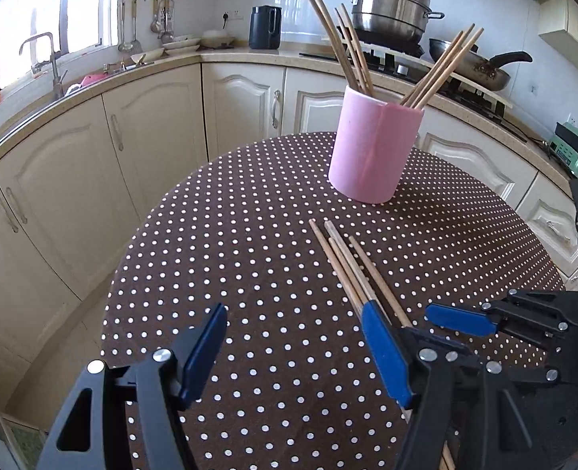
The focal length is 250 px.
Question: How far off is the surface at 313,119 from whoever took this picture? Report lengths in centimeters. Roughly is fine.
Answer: about 73 centimeters

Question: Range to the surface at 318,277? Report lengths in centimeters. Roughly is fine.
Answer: about 18 centimeters

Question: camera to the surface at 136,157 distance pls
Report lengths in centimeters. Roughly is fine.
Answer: about 77 centimeters

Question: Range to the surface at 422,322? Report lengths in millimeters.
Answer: about 158 millimeters

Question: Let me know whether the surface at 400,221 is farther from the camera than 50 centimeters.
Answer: no

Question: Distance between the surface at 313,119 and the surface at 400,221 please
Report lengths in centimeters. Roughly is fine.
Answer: about 62 centimeters

